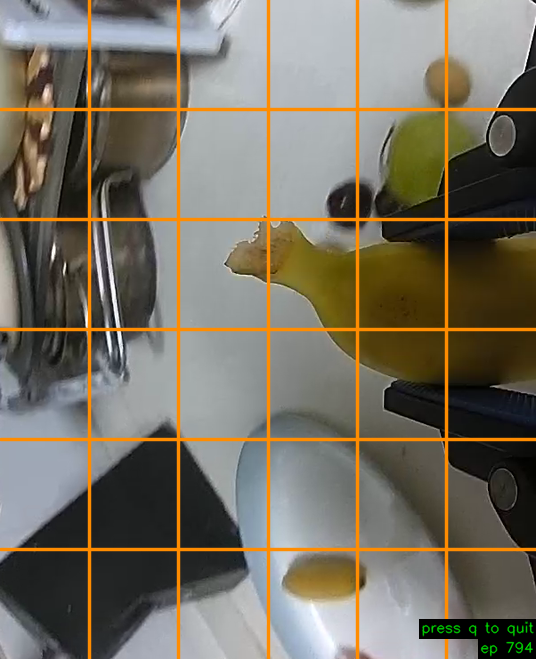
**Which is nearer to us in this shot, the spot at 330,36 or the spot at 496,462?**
Looks like the spot at 496,462.

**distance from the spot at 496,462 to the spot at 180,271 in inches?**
16.9 inches

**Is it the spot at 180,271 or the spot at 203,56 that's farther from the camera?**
The spot at 180,271 is further away.

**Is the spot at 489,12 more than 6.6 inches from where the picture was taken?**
Yes.

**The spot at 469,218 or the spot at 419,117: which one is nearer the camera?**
It looks like the spot at 469,218 is nearer.

